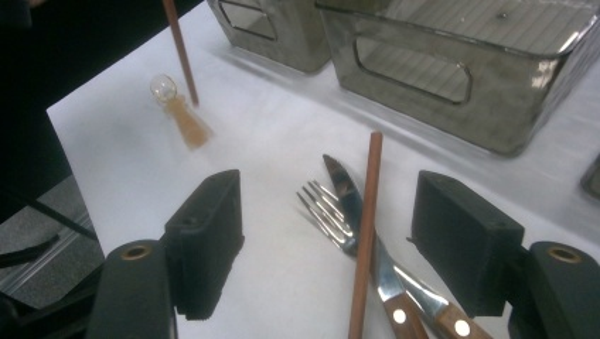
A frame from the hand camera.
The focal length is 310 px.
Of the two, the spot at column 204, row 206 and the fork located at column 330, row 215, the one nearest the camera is the spot at column 204, row 206.
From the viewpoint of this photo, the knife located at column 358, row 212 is 0.189 m away.
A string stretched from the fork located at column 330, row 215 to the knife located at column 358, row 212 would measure 0.022 m.
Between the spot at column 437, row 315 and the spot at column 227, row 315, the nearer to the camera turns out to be the spot at column 437, row 315.
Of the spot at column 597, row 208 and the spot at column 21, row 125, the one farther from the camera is the spot at column 21, row 125.
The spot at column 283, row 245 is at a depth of 0.202 m.
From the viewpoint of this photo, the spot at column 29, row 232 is 1.299 m away.
